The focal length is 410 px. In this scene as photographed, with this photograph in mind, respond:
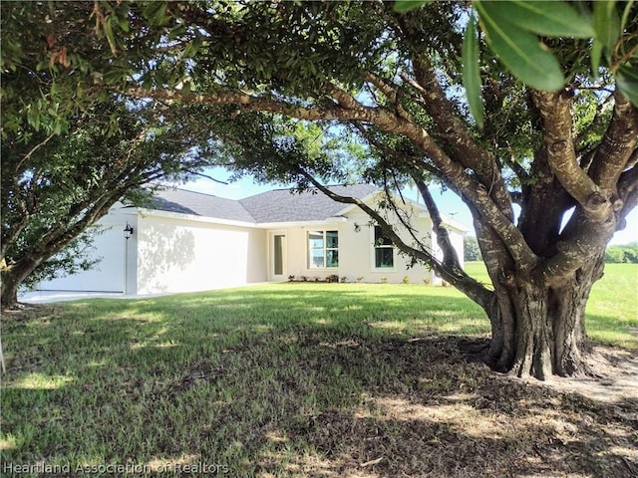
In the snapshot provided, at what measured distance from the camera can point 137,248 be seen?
559 inches

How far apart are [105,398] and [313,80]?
3667 mm

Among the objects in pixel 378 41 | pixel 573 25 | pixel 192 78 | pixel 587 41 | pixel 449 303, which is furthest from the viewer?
pixel 449 303

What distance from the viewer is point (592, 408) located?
3.82 meters

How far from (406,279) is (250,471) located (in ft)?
48.4

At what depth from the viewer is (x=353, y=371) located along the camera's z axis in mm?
4922

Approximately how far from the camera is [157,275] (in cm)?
1497

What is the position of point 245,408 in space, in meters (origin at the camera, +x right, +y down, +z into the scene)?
(-0.69, 1.59, 3.88)

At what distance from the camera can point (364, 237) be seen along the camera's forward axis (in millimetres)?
17781

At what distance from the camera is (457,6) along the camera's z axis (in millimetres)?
3229

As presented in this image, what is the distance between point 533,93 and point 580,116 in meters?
3.74

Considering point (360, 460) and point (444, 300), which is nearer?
point (360, 460)

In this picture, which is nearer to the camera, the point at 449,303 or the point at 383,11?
the point at 383,11

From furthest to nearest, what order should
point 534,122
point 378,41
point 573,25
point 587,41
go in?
point 534,122, point 378,41, point 587,41, point 573,25

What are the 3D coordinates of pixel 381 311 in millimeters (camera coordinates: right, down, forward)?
(1429, 1658, 9477)

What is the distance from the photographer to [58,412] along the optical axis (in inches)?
151

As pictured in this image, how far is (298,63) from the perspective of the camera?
2.71 meters

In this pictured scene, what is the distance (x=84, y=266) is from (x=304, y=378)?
352 inches

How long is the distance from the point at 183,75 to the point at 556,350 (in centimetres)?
475

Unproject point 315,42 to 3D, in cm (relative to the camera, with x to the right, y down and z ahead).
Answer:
(-2, -141, 295)

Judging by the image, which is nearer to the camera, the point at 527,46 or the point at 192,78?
the point at 527,46

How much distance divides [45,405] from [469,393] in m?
4.19

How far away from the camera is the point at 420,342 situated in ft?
20.7
